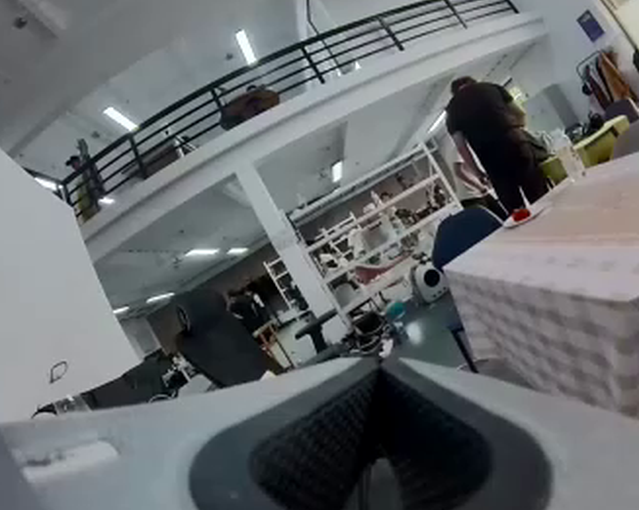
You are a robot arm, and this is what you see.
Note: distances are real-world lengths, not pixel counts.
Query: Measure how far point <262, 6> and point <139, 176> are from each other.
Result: 3.05 m.
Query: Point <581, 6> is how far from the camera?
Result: 2.16 m.
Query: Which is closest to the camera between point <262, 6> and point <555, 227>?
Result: Point <555, 227>.
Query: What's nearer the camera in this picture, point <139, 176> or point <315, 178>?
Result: Point <139, 176>.
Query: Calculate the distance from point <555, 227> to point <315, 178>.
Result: 4.75 m.
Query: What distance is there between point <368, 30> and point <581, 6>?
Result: 3.19 m.
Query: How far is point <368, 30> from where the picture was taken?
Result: 3.39 m.
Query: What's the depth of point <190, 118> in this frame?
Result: 3.66 m.
